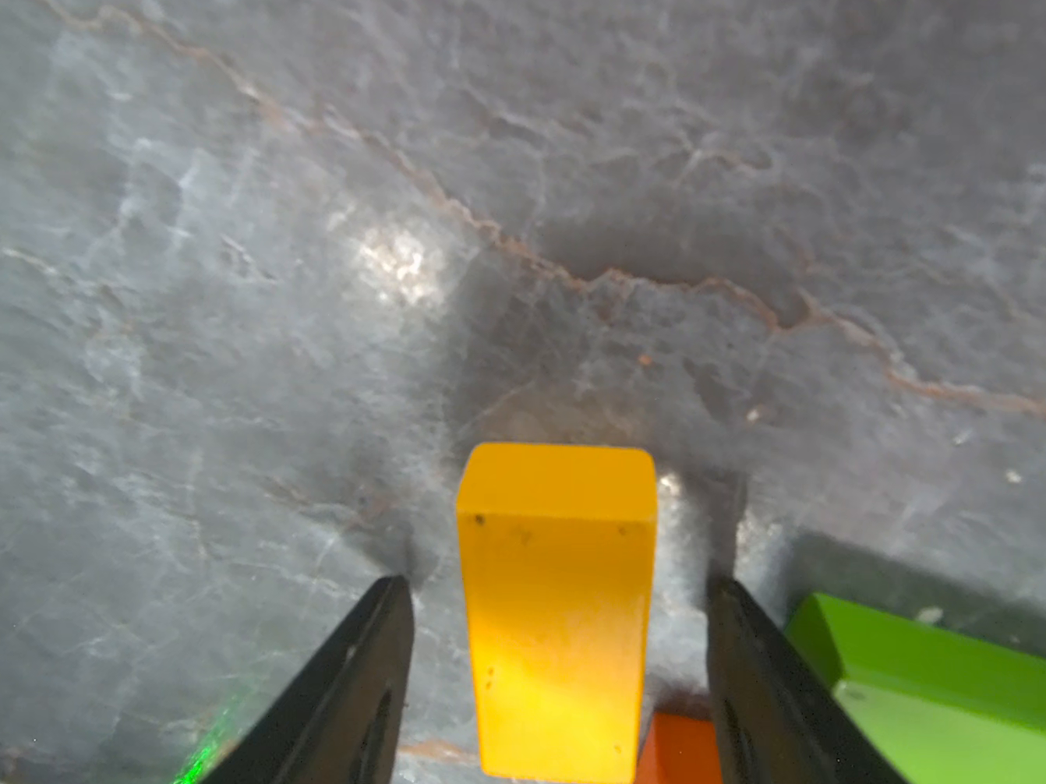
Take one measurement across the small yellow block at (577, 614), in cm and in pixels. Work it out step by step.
Physical span ~ 2.8 cm
Opposite edges: (466, 608), (648, 619)
Span in the image = sqrt((648 - 466)**2 + (619 - 608)**2) = 182 px
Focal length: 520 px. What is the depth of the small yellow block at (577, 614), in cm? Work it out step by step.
Depth = focal length * physical span / span in the image = 520 * 2.8 / 182 = 8.0 cm
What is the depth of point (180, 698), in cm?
12.1
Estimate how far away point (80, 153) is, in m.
0.07
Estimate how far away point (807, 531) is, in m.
0.09
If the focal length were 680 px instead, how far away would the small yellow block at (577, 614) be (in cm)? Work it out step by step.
Depth = focal length * physical span / span in the image = 680 * 2.8 / 182 = 10.5 cm
